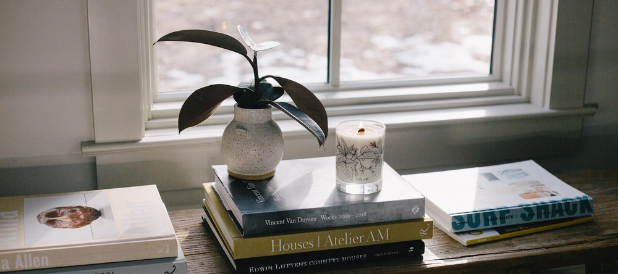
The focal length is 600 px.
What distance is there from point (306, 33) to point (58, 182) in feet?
2.20

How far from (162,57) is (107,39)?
0.77 feet

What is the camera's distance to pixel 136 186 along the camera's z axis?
1.16 metres

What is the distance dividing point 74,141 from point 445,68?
0.98 metres

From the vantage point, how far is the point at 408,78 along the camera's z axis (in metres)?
1.60

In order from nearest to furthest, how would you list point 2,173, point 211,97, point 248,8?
1. point 211,97
2. point 2,173
3. point 248,8

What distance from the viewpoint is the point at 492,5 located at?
1610mm

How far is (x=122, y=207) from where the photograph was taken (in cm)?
102

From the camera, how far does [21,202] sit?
1.02 meters

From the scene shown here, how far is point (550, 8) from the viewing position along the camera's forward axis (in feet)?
4.77

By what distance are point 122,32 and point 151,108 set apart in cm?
22

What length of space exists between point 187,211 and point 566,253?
2.42 feet

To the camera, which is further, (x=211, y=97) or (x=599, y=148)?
(x=599, y=148)

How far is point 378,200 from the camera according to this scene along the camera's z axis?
1.01 metres

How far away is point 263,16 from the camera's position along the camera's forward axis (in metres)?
1.43

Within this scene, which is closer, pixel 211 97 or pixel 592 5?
pixel 211 97

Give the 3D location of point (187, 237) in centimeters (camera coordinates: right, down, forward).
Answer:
(-23, 19, 112)

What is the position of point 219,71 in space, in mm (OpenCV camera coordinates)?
(-218, -159, 1456)

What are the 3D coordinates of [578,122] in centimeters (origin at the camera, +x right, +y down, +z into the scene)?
(70, -4, 156)

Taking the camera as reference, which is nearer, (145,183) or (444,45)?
(145,183)

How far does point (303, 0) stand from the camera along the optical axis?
1.45 m

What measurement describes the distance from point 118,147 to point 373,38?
70cm

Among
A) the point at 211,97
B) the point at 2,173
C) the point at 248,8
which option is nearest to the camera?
the point at 211,97
